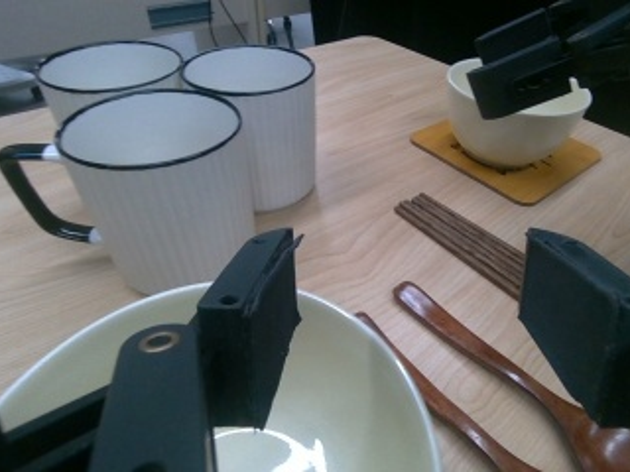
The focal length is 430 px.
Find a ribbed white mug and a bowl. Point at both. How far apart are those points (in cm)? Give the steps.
Ribbed white mug: pixel (260, 75), depth ≈ 32.0 cm
Bowl: pixel (347, 419), depth ≈ 15.7 cm
Gap across the image ≈ 20.2 cm
Depth gap = 32.0 − 15.7 = 16.3 cm
Distance = √(gap across the image² + depth gap²) = √(20.2² + 16.3²) = 26.0 cm
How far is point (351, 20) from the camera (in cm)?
140.7
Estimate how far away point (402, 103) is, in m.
0.478
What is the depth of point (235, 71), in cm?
31.2
